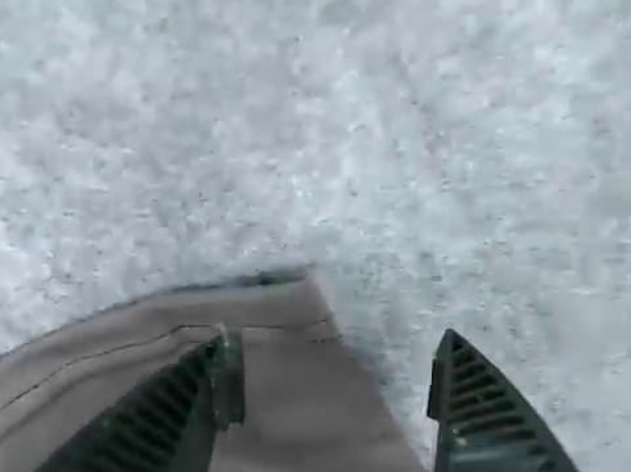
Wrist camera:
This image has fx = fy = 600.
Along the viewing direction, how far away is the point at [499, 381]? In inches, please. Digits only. 4.2
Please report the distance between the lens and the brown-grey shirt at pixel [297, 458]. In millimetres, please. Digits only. 178
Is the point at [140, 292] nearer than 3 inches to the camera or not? No
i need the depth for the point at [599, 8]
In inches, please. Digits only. 4.5
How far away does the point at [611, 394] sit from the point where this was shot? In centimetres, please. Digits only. 16.1
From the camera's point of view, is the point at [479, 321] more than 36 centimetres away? No
